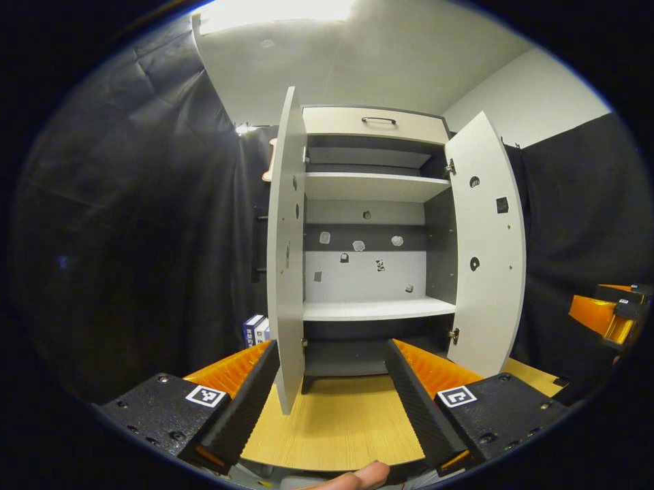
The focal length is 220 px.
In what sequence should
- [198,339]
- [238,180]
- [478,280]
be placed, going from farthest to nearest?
[238,180] → [198,339] → [478,280]

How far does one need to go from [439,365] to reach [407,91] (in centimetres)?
248.3

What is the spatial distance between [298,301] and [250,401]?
441 mm

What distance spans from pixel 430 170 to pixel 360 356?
83.2 centimetres

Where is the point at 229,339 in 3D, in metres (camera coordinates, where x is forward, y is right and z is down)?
(0.858, -0.461, 0.501)

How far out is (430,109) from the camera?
179.9 cm

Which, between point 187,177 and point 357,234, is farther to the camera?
point 357,234

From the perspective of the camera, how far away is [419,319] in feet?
2.787

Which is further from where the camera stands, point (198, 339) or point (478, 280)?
point (198, 339)

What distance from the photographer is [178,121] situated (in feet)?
1.583

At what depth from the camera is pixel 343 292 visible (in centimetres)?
84.7

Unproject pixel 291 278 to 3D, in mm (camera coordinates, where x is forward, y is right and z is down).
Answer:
(436, -72, 78)

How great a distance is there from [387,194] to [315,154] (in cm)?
32.0

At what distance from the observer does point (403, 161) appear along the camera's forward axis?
785mm

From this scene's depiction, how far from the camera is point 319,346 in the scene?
2.550ft

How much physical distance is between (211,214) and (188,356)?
674 millimetres

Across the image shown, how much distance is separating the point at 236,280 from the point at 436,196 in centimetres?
97.2

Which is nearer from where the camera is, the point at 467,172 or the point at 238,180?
the point at 467,172

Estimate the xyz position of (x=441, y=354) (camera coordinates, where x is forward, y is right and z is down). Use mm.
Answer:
(575, 385, 419)

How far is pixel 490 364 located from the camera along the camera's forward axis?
0.334m

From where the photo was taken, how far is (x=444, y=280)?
673 mm

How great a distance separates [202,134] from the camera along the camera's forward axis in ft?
2.129

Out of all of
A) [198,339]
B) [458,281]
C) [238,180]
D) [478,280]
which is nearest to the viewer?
[478,280]
